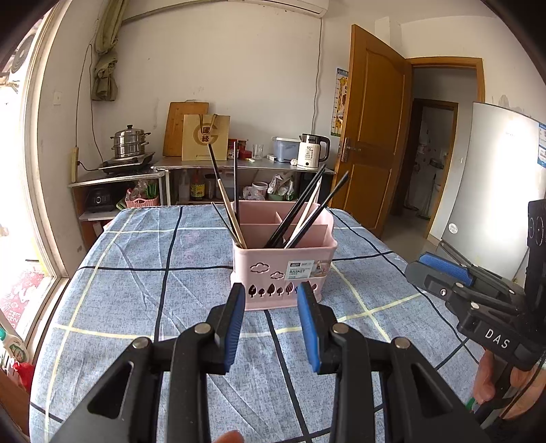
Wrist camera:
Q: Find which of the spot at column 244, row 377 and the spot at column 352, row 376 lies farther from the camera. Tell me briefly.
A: The spot at column 244, row 377 is the farther one.
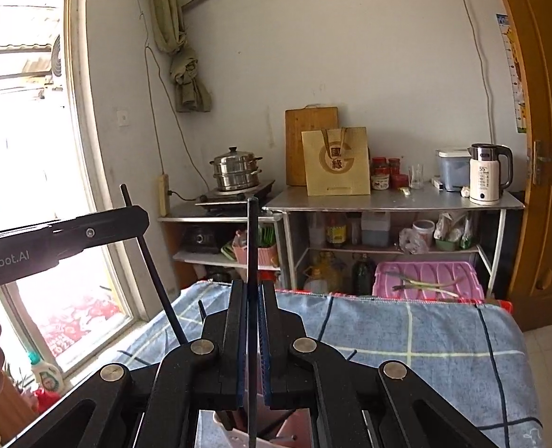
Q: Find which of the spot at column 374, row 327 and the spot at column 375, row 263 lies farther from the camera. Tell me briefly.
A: The spot at column 375, row 263 is the farther one.
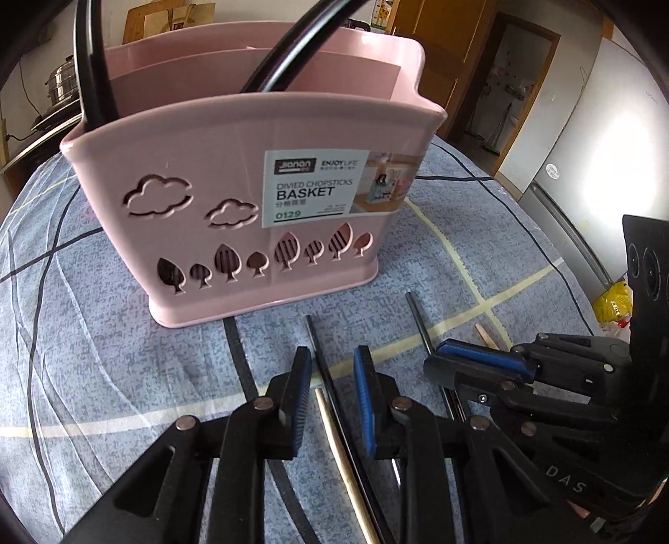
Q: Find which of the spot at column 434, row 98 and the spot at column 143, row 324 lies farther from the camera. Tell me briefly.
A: The spot at column 434, row 98 is the farther one.
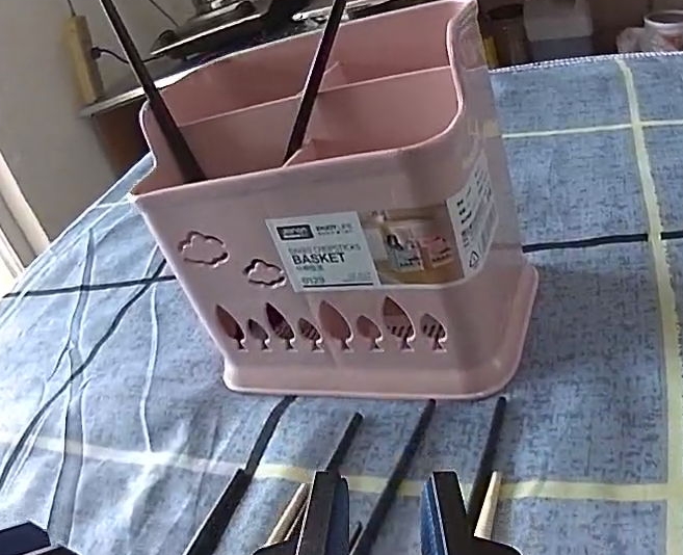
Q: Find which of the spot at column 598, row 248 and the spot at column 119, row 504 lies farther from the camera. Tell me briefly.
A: The spot at column 598, row 248 is the farther one.
